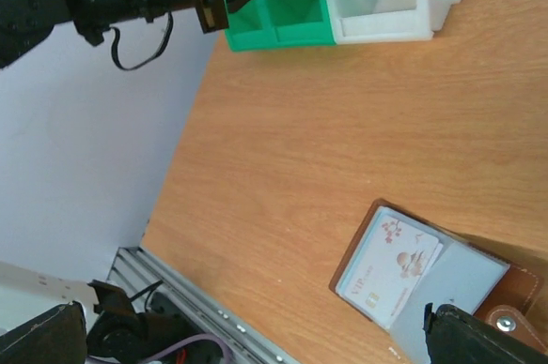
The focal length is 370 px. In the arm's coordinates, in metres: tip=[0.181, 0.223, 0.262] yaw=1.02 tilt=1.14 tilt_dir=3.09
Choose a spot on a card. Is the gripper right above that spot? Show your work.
Card: at (396, 254)
Spot straight below the gripper: (522, 361)
Offset right in the picture ~ -0.067 m
Offset up in the picture ~ 0.088 m
Picture right, in the arm's axes = (cos(yaw), sin(yaw)) = (cos(1.02), sin(1.02)) = (0.523, 0.852)
Picture up, in the arm's axes = (-sin(yaw), cos(yaw)) = (-0.852, 0.523)
Move = offset right * picture right + offset up * picture up = -0.067 * (0.523, 0.852) + 0.088 * (-0.852, 0.523) = (-0.110, -0.011) m
Target = tip + move = (0.181, 0.223) + (-0.110, -0.011) = (0.071, 0.212) m
Distance to move = sqrt((-0.110)**2 + (-0.011)**2) = 0.111 m
Lined up (within 0.02 m)? 0.111 >= 0.02, so no
